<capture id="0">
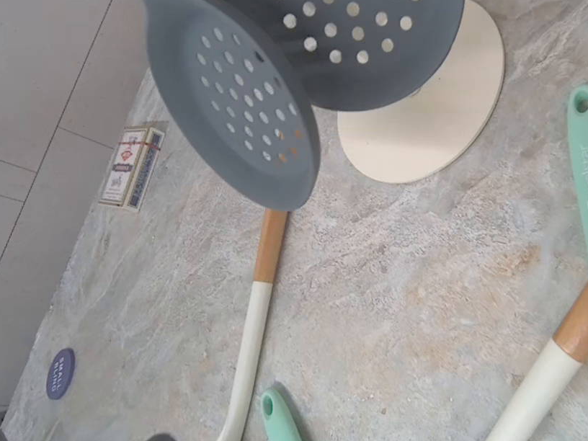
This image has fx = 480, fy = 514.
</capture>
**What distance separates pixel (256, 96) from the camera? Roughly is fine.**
0.21 metres from the camera.

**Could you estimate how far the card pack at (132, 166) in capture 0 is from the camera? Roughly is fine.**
Close to 0.61 metres.

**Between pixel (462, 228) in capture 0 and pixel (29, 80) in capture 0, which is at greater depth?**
Looks like pixel (29, 80) in capture 0.

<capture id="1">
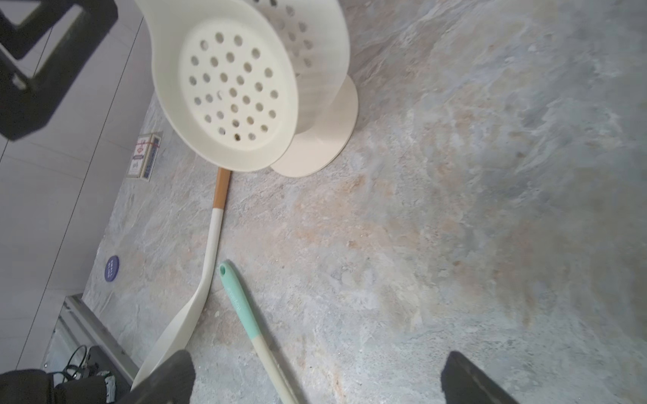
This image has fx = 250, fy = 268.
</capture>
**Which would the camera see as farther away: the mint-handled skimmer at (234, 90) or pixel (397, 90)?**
Farther: pixel (397, 90)

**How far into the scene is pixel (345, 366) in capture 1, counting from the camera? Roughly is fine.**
The camera is 0.23 metres from pixel (345, 366) in capture 1.

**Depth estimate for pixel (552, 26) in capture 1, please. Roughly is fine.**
Roughly 0.23 metres.

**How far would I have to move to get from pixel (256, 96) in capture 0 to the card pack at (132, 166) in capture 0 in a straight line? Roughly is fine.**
About 0.42 metres.

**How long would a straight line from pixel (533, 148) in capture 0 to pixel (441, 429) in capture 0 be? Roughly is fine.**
My estimate is 0.16 metres.

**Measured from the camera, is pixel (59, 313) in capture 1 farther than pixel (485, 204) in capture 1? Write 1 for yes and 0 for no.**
1

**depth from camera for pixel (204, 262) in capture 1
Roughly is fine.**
I'd say 0.35 metres.

